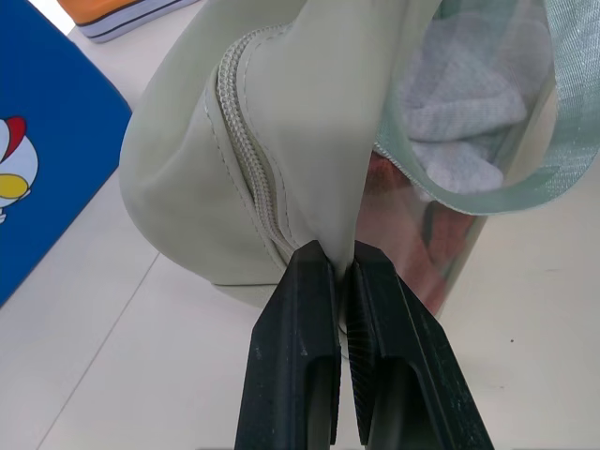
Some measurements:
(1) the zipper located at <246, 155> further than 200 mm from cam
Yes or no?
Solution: No
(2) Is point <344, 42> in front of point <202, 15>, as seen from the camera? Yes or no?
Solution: Yes
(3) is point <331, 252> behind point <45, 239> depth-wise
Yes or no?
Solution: No
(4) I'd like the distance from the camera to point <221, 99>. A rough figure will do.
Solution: Approximately 89 mm
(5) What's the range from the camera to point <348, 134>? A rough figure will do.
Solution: Approximately 74 mm
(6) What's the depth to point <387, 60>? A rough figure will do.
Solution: Approximately 77 mm
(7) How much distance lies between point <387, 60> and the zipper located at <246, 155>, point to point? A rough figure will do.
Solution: Approximately 39 mm
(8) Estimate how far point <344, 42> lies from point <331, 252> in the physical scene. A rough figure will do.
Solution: Approximately 44 mm
